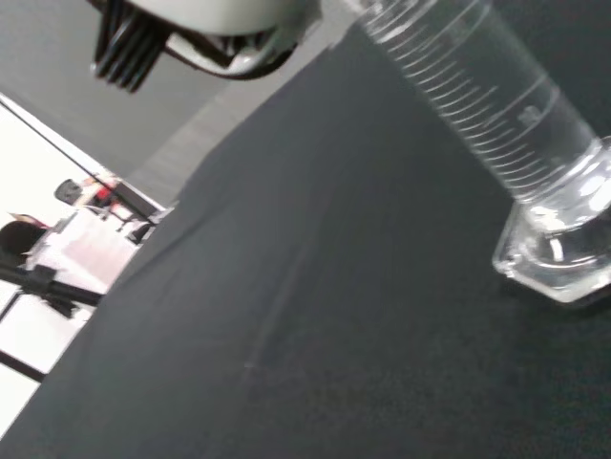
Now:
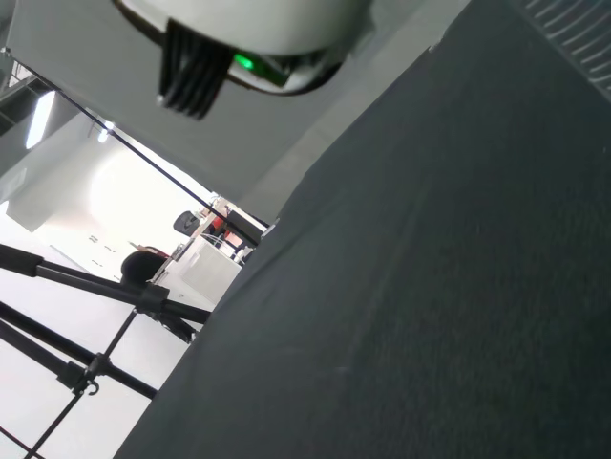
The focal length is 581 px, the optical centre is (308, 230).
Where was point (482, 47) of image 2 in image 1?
[383, 56]
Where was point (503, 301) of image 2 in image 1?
[396, 313]
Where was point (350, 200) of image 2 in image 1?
[254, 193]
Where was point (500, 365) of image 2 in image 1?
[392, 372]
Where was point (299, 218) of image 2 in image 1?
[199, 204]
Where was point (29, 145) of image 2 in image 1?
out of view
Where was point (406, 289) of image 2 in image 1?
[309, 292]
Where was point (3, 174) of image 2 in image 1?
out of view
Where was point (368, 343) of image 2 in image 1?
[272, 342]
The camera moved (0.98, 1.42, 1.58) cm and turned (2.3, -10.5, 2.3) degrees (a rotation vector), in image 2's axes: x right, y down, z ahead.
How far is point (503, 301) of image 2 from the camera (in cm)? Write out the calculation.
Match in image 1: (396, 313)
Lens distortion: small
Without the rotation = (396, 313) rotated by (-2.3, 10.5, -2.3) degrees = (514, 335)
Shift in y = 335 - 301 = 34 px
Pixels from centre = 335 - 230 = 105 px
Depth = (focal length * move down - pixels from centre * move ahead) / shift = (581 * 1.42 - 105 * 1.58) / 34 = (825.02 - 165.9) / 34 = 659.12 / 34 = 19.4 cm
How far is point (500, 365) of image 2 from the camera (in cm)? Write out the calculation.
Match in image 1: (392, 372)
Lens distortion: small
Without the rotation = (392, 372) rotated by (-2.3, 10.5, -2.3) degrees = (513, 398)
Shift in y = 398 - 365 = 33 px
Pixels from centre = 398 - 230 = 168 px
Depth = (focal length * move down - pixels from centre * move ahead) / shift = (581 * 1.42 - 168 * 1.58) / 33 = (825.02 - 265.44) / 33 = 559.58 / 33 = 17.0 cm
